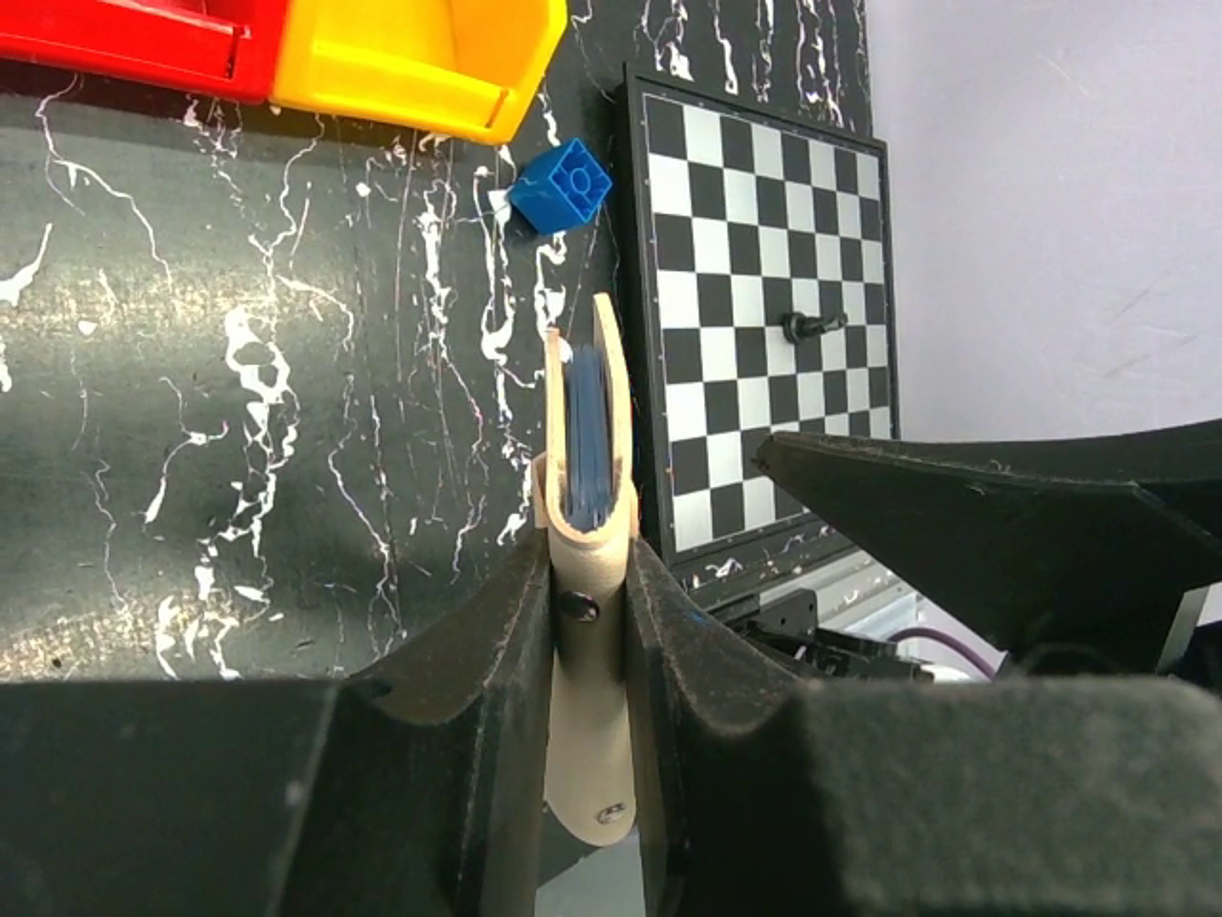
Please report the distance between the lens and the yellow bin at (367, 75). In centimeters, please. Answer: Somewhere near 31.3 centimeters.
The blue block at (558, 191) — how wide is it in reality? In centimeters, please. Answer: Around 4.8 centimeters, I'd say.
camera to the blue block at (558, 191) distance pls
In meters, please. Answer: 0.386 meters.
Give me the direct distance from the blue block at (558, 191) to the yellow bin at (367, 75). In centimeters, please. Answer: Straight line: 10.9 centimeters.
